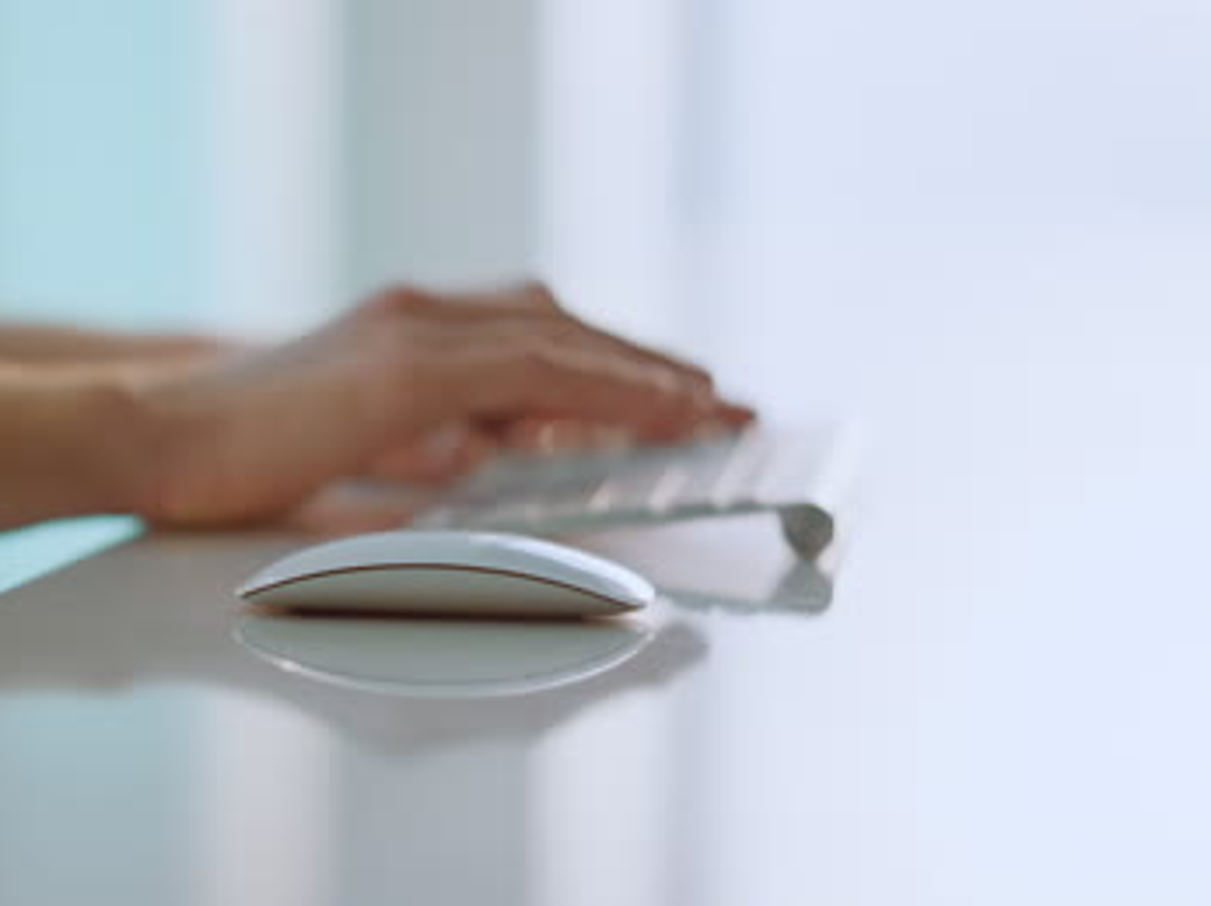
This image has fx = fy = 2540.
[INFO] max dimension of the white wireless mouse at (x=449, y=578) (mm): 106
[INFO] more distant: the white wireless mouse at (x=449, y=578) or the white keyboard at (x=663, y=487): white keyboard
